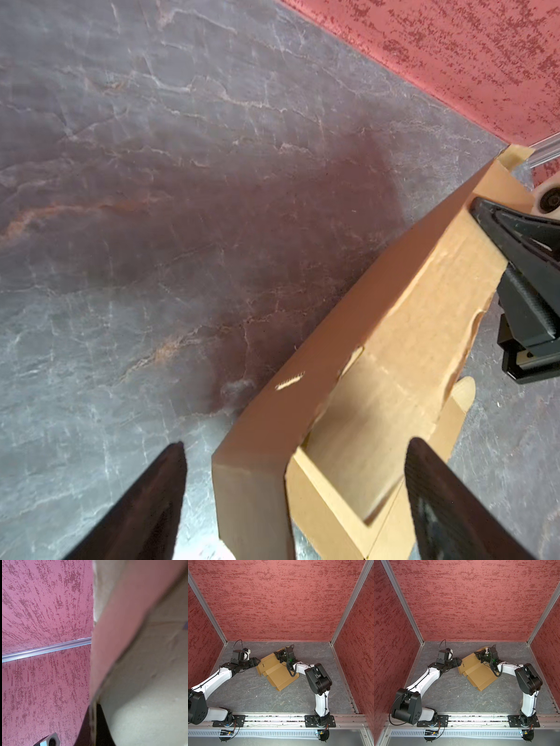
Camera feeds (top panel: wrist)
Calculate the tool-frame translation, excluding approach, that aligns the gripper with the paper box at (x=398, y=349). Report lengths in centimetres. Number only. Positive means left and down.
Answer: -4.4, -0.4
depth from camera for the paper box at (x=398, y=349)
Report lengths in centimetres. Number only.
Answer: 13.1
